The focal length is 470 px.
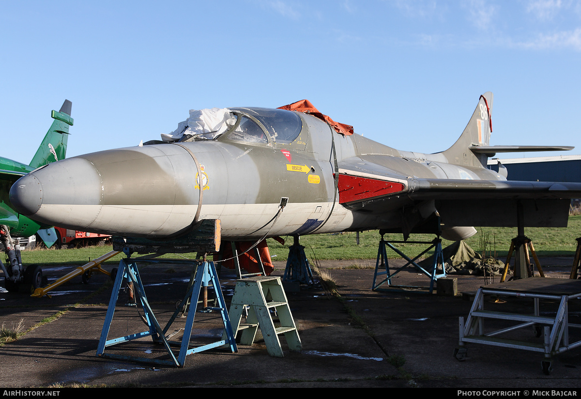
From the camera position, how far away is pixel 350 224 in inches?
315

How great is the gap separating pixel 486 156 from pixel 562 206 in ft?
17.7

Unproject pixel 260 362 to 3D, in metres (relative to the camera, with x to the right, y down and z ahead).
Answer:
(-0.34, 1.81, 5.21)

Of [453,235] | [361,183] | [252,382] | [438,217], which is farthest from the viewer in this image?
[453,235]

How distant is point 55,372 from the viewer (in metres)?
4.91

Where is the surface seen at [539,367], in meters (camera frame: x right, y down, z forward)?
(2.63, 1.78, 4.97)

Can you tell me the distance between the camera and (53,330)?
23.0ft

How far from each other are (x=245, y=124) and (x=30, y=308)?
592cm

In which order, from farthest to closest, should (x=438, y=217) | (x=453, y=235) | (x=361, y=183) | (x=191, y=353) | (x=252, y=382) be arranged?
(x=453, y=235) → (x=438, y=217) → (x=361, y=183) → (x=191, y=353) → (x=252, y=382)

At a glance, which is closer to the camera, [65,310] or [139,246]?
[139,246]

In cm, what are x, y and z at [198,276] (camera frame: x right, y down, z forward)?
(-105, 87, 536)

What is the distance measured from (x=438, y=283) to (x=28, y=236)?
10290 mm

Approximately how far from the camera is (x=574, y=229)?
3053 centimetres

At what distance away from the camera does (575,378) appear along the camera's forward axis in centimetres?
459

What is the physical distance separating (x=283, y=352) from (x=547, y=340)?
2.89 meters

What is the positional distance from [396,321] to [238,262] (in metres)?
3.40

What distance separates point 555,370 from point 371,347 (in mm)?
1999

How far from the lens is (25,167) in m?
12.7

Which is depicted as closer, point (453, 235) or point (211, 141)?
point (211, 141)

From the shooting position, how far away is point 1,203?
11617 mm

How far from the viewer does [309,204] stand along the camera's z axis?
6602 millimetres

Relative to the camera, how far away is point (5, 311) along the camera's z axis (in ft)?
28.5

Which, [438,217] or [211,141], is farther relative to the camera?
[438,217]
